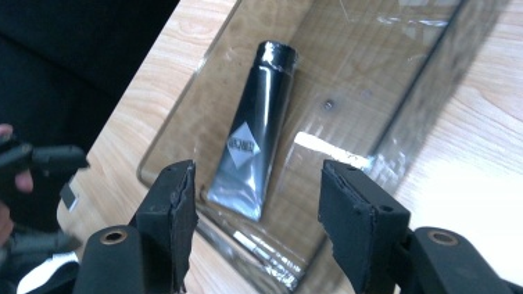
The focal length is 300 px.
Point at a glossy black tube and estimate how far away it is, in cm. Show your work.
Position in the image: (237, 189)
Edges: (232, 209), (288, 47)
Size in pixels = √((288 − 232)² + (209 − 47)²) = 171 px
True size ≈ 14.2 cm
Depth = focal length × true size ÷ size in pixels = 300 × 14.2 ÷ 171 = 24.9 cm
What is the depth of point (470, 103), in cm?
19.2
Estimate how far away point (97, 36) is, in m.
1.081
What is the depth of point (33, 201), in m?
1.136
